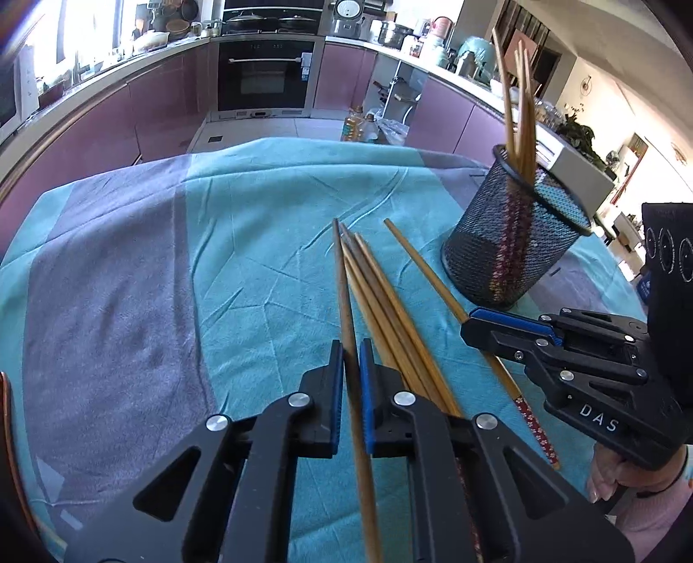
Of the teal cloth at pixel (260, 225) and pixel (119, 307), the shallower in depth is pixel (119, 307).
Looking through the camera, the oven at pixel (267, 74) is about 157.1 centimeters away.
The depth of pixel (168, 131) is 93.6 centimeters.
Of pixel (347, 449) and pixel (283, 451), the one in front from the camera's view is pixel (283, 451).
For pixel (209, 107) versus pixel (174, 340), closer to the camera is pixel (174, 340).
